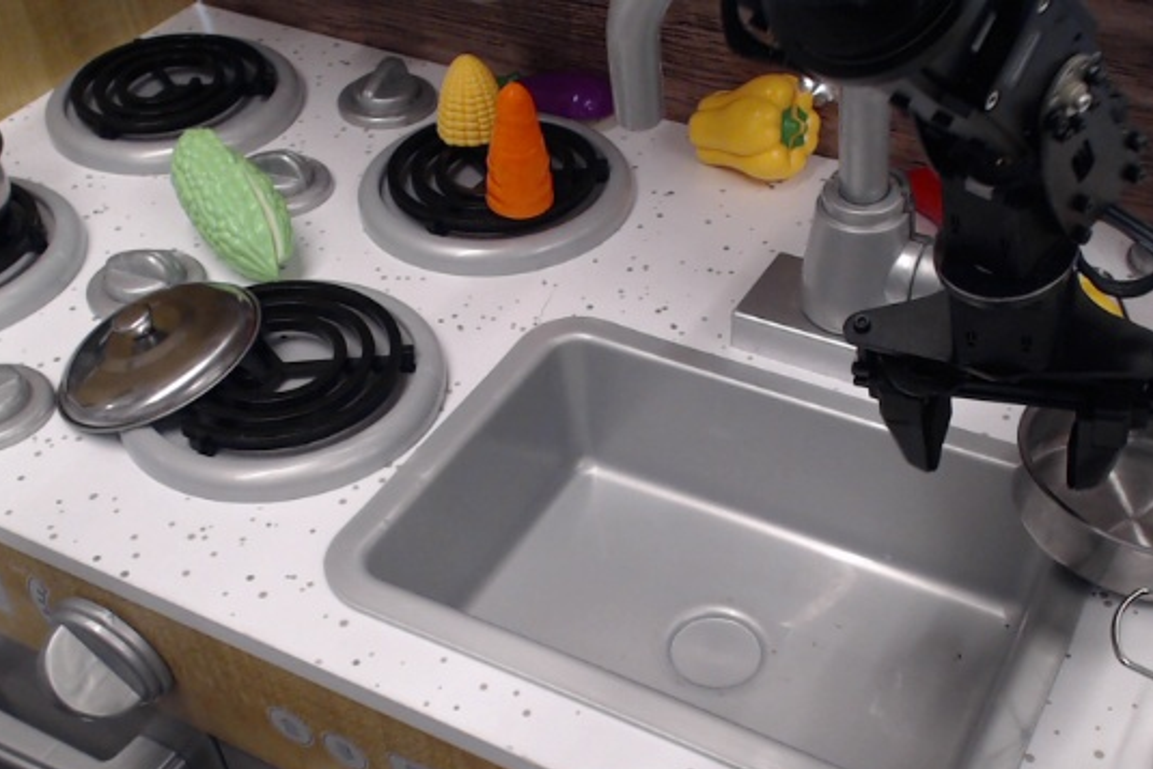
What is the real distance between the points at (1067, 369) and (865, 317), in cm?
6.7
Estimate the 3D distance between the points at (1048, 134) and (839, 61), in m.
0.075
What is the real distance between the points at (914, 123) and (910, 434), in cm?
13.3
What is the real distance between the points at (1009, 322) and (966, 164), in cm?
5.6
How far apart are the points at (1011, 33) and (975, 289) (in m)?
0.095
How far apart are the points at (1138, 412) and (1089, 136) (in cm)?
12.0
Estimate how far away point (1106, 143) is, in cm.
33.1
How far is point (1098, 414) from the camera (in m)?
0.407
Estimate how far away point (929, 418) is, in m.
0.448
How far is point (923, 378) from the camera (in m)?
0.432
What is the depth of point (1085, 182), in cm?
33.6
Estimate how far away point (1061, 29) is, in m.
0.294
